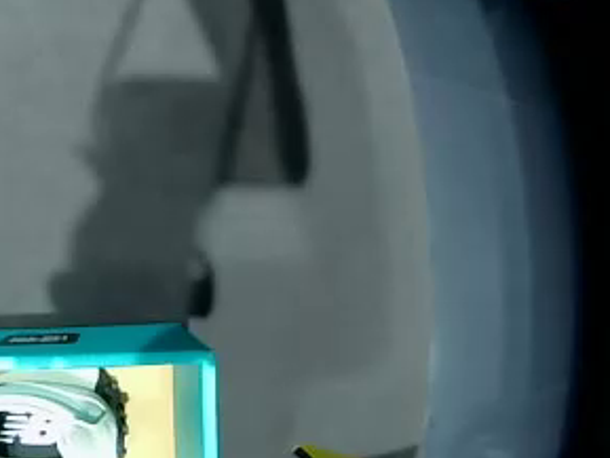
true distance the surface at (241, 26) to the surface at (239, 366) (cm) ... 32.8
the surface at (507, 178) camera range (cm) ... 131.5
the surface at (207, 142) distance from lens (cm) ... 39.1
depth separation the surface at (298, 96) to the surface at (499, 237) (cm) ... 83.3
depth reading for the surface at (239, 366) (cm) ... 38.4
depth of the surface at (205, 112) (cm) ... 39.3
